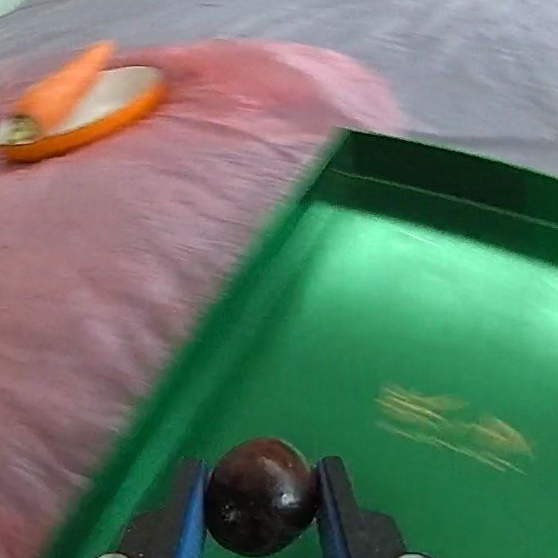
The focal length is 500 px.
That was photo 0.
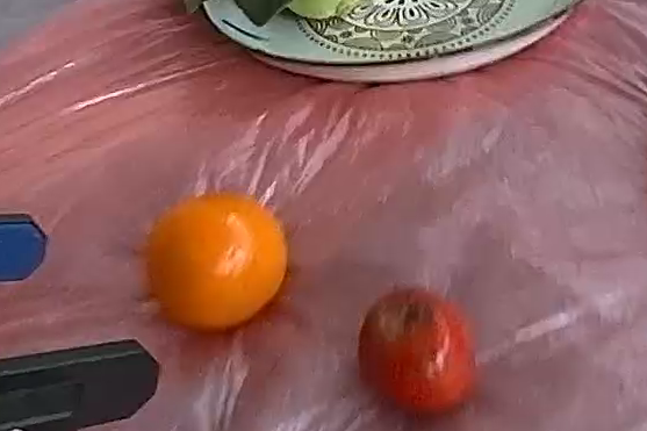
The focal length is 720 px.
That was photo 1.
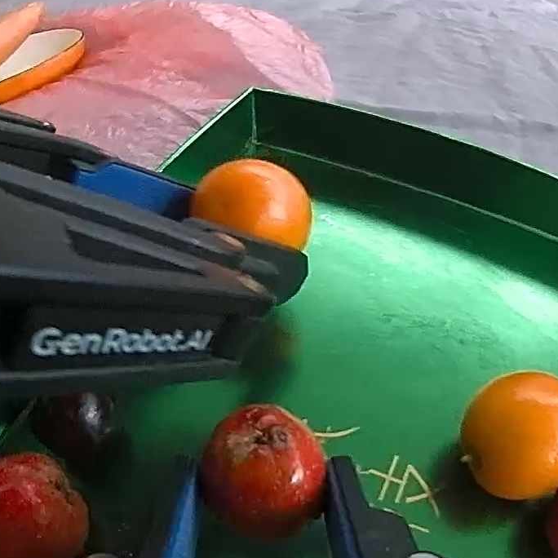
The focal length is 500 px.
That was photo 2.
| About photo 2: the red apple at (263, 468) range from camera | 11 centimeters |
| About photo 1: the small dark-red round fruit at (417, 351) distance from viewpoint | 17 centimeters |
